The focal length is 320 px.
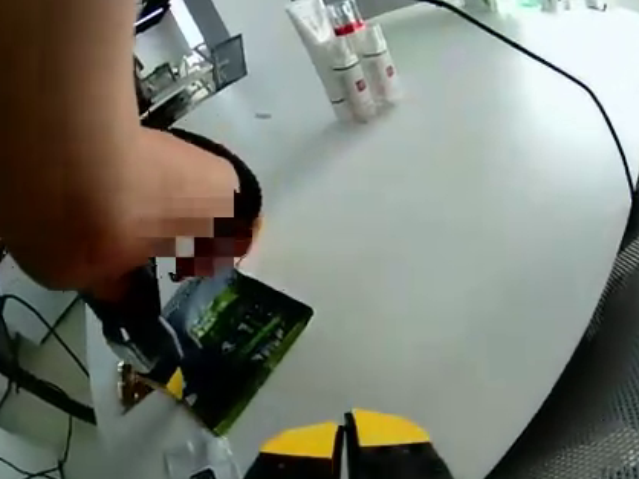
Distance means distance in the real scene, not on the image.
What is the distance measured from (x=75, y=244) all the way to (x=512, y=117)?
401 millimetres

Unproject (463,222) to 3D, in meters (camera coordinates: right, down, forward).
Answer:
(0.111, -0.014, 0.231)

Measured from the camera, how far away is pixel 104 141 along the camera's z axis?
6.6cm

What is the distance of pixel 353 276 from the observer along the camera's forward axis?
0.778 feet

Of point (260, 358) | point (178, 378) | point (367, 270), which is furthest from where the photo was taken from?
point (367, 270)

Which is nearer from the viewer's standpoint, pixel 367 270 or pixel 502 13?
pixel 367 270

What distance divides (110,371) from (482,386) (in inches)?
13.55

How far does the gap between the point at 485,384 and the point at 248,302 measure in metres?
0.187

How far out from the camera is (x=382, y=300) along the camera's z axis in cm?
21.2

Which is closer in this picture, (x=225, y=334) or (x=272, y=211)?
(x=225, y=334)

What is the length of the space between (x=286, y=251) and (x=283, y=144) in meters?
0.223

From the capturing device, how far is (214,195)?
105 millimetres

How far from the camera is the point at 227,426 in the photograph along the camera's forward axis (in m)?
0.188

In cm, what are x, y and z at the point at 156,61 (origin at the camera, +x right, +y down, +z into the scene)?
(-267.2, -293.6, 421.0)

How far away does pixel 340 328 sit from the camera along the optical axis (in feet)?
0.689

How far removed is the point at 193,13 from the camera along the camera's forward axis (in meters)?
2.366

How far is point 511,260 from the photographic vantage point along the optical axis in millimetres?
192

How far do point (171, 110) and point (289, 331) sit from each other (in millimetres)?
2973

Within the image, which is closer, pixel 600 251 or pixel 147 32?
pixel 600 251

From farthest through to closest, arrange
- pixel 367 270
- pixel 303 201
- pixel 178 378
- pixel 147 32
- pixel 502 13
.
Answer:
1. pixel 147 32
2. pixel 502 13
3. pixel 303 201
4. pixel 367 270
5. pixel 178 378

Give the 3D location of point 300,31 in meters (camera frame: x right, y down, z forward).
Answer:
(-0.027, -0.258, 0.339)

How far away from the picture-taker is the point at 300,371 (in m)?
0.199

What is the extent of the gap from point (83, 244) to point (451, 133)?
34.6cm
